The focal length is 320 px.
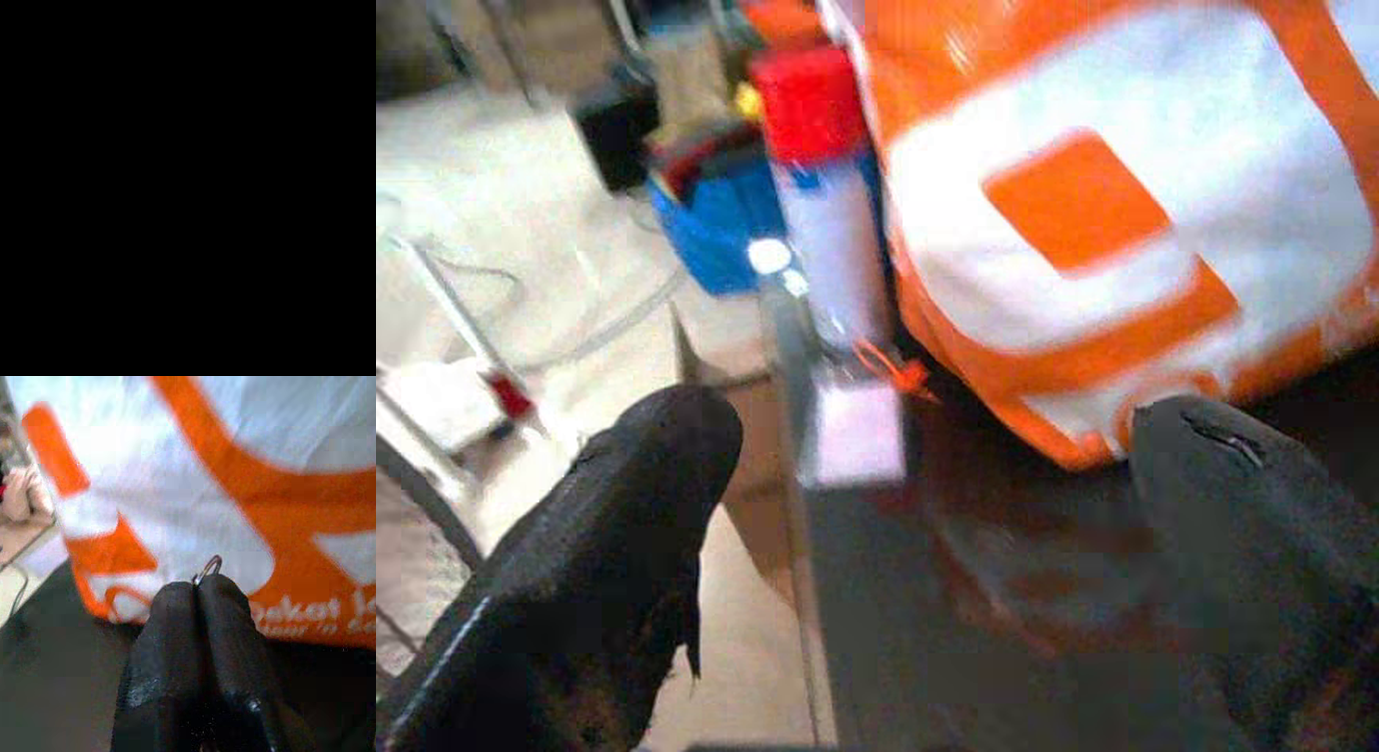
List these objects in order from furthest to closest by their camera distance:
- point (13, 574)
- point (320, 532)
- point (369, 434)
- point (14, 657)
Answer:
point (13, 574)
point (14, 657)
point (320, 532)
point (369, 434)

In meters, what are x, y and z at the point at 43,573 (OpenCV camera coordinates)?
(-0.172, 0.011, 0.364)

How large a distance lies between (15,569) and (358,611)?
367mm

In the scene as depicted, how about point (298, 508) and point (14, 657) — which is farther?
point (14, 657)

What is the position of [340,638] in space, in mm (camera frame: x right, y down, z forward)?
(98, 49, 212)

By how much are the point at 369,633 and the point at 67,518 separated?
8.68 inches

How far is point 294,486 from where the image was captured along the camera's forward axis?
0.150m

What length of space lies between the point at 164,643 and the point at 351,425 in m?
0.118

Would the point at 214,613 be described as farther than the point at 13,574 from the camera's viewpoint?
No

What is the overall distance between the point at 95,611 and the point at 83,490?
0.126m

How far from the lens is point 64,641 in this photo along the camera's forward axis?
11.51 inches

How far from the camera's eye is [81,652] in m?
0.281

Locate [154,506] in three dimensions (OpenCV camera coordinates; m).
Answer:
(-0.020, -0.034, 0.183)

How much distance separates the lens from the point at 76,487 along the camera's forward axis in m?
0.203

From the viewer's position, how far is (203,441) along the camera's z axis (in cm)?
14.9

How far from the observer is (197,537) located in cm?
18.7

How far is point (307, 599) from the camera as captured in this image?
0.634 ft

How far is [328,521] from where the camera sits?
158 mm

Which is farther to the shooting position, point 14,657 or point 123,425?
point 14,657

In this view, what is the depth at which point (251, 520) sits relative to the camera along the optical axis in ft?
0.552

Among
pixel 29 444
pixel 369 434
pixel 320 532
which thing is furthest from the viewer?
pixel 29 444

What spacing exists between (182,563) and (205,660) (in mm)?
141

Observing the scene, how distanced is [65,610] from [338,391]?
11.49 inches
